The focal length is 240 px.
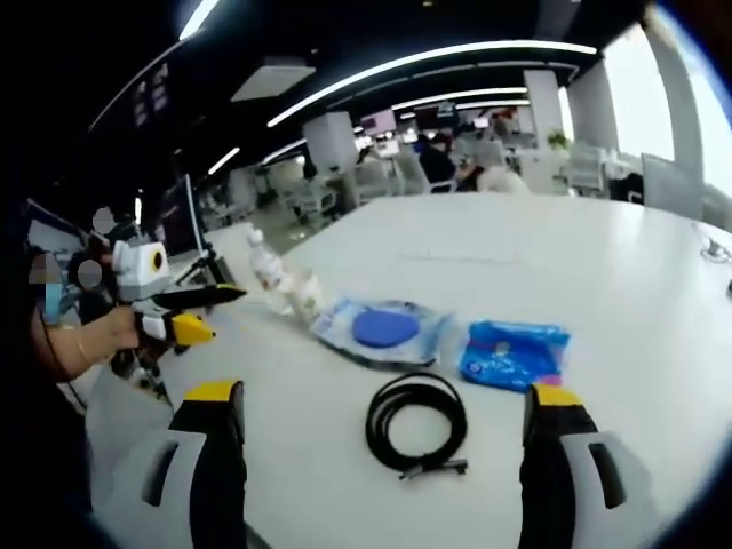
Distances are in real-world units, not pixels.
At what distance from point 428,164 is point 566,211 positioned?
5.944 ft

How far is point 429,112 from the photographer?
8.708 ft

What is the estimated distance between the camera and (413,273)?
49.0cm

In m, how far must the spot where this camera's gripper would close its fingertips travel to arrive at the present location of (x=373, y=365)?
0.19

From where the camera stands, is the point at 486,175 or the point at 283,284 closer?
the point at 283,284

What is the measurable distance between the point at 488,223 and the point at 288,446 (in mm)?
679

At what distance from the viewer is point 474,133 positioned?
4473 millimetres

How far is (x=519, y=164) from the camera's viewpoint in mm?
2303

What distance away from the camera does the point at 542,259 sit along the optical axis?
41.7cm

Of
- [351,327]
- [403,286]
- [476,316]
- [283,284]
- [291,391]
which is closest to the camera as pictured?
[291,391]

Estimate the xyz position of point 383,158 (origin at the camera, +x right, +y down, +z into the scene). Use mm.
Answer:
(64, -1601, 2924)

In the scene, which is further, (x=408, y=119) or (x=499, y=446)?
(x=408, y=119)

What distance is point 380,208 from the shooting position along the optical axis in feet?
3.32

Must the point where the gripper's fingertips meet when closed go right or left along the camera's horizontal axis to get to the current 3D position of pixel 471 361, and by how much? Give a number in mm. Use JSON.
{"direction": "right", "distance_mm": 98}

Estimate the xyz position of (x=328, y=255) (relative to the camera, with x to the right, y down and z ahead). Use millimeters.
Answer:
(-144, -69, 688)

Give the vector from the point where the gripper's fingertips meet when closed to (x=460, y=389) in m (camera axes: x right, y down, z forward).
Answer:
(0.082, 0.070, 0.119)

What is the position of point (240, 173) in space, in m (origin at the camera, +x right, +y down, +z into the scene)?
(-3.464, -2.671, 4.949)

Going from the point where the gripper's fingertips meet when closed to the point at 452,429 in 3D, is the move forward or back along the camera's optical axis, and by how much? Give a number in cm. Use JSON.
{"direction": "forward", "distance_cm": 7.6}

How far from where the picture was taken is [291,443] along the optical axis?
8.86 inches

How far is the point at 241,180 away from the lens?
16.434ft

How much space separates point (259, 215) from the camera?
513.7 cm

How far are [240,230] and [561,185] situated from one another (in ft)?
11.58

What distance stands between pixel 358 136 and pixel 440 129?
3331 millimetres

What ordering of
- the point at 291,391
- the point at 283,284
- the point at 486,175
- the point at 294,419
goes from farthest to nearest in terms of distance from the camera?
the point at 486,175, the point at 283,284, the point at 291,391, the point at 294,419

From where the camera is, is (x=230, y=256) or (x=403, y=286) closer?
(x=403, y=286)

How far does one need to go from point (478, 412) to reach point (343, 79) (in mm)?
4722

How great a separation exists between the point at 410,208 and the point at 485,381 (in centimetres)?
78.3
